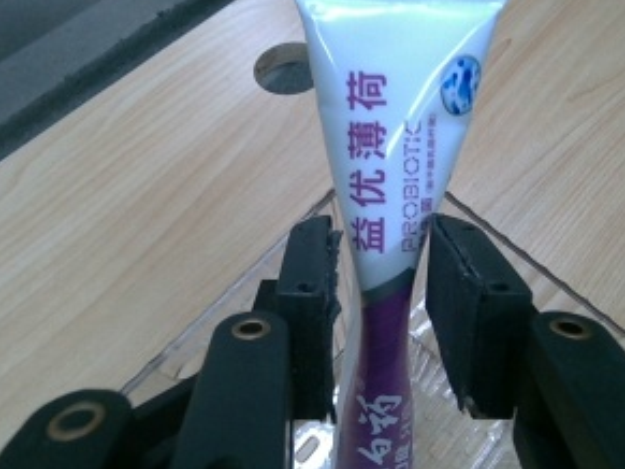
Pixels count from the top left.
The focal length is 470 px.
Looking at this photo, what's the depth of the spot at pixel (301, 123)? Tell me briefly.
Somewhere near 284 millimeters.

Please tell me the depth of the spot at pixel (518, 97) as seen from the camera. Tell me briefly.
279 millimeters.

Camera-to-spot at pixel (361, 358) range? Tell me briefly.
About 95 millimeters from the camera.

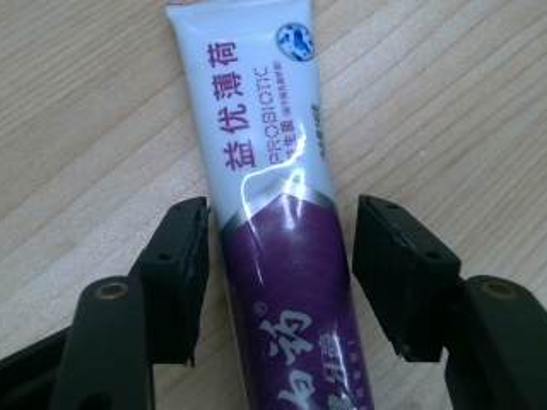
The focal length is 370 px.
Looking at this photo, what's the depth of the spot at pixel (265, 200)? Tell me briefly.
Somewhere near 97 millimeters.

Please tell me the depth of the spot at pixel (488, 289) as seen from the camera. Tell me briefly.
68 millimeters.

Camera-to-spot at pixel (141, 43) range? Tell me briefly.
About 115 millimeters from the camera.

